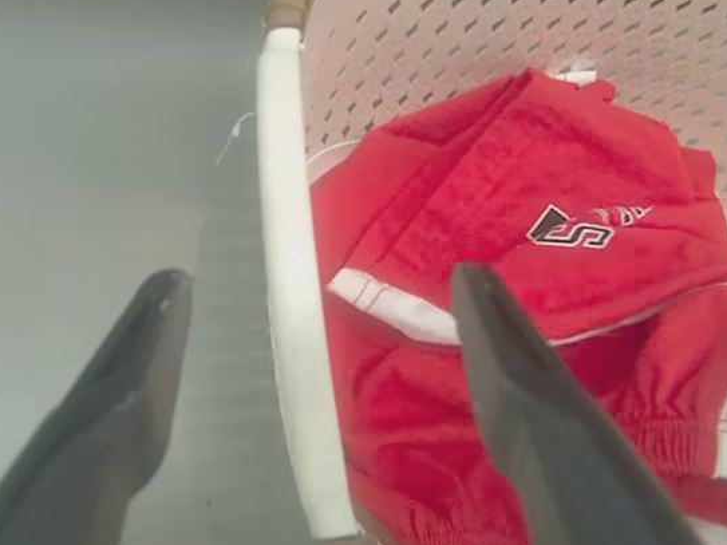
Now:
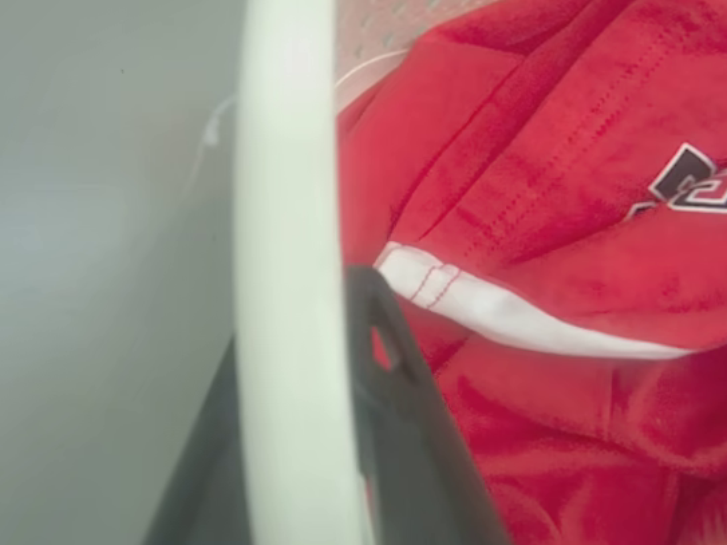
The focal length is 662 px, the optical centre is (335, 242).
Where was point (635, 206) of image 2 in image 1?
moved
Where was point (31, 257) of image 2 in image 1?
out of view
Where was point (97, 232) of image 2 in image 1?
out of view
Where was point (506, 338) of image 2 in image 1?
moved
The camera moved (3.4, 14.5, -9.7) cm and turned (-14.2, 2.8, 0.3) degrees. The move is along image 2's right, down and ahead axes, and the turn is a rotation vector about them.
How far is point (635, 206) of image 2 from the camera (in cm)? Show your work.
Same point in image 1: it moved, so can't triangulate
Estimated depth ≈ 19.1 cm
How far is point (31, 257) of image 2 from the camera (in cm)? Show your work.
Same point in image 1: out of view, so can't triangulate
Estimated depth ≈ 38.5 cm
